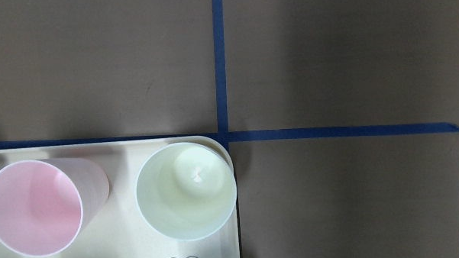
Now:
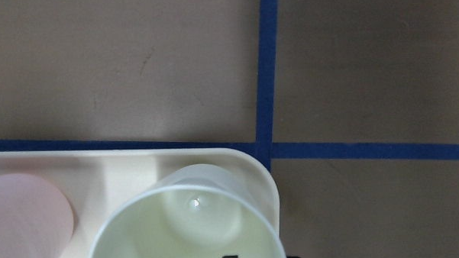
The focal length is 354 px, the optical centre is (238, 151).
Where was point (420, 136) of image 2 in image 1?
[320, 122]
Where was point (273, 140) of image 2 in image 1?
[229, 131]
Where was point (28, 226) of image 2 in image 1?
[87, 179]
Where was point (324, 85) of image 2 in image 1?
[257, 95]
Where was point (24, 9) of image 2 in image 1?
[78, 62]
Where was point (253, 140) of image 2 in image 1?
[216, 131]
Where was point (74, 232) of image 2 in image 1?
[109, 195]
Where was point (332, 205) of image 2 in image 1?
[269, 170]
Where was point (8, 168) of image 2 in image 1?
[71, 155]
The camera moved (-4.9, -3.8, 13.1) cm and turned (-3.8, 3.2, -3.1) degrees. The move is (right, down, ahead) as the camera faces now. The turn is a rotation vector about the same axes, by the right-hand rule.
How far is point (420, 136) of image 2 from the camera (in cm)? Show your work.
Same point in image 1: (320, 122)
Lens distortion: small
With the camera's turn undone = (320, 122) rotated by (3.8, -3.2, 3.1) degrees = (302, 103)
Disparity in x = 302 - 420 = -118 px
Pixels from centre = 302 - 238 = 64 px
Depth = (focal length × move right - pixels from centre × move ahead) / disparity = (354 × (-4.9) - 64 × 13.1) / (-118) = (-1734.6 - 838.4) / (-118) = -2573 / (-118) = 21.8 cm
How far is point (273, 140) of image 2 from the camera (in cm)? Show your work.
Same point in image 1: (229, 131)
Lens distortion: small
With the camera's turn undone = (229, 131) rotated by (3.8, -3.2, 3.1) degrees = (211, 106)
Disparity in x = 211 - 273 = -62 px
Pixels from centre = 211 - 238 = -27 px
Depth = (focal length × move right - pixels from centre × move ahead) / disparity = (354 × (-4.9) - (-27) × 13.1) / (-62) = (-1734.6 - (-353.7)) / (-62) = -1380.9 / (-62) = 22.3 cm
